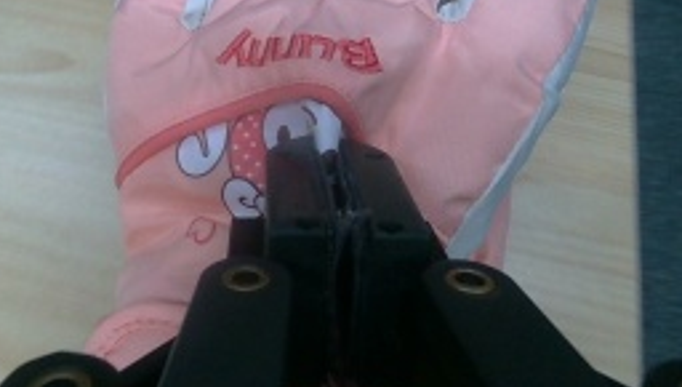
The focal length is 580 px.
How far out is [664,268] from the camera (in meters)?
0.932

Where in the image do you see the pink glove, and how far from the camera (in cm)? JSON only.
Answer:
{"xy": [342, 14], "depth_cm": 13.1}

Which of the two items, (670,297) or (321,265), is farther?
(670,297)

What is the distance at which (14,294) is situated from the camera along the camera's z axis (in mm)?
179

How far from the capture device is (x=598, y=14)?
0.270 meters

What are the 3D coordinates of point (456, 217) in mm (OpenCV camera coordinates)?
(24, 5, 129)

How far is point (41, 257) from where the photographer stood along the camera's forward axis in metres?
0.184

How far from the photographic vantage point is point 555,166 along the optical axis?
234 mm

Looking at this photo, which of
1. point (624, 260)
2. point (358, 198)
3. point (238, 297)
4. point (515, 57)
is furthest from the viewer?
point (624, 260)

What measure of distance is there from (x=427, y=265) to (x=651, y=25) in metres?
1.212

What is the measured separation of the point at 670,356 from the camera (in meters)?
0.881

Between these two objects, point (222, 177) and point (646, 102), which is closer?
point (222, 177)

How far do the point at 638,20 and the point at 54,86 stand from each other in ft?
3.763

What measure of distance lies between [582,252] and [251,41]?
5.94 inches

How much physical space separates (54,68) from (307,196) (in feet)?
0.549

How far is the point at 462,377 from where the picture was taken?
6.4 centimetres

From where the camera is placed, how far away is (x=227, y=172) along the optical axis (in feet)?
0.433

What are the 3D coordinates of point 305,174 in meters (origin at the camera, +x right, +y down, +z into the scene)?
(-0.006, -0.003, 0.100)
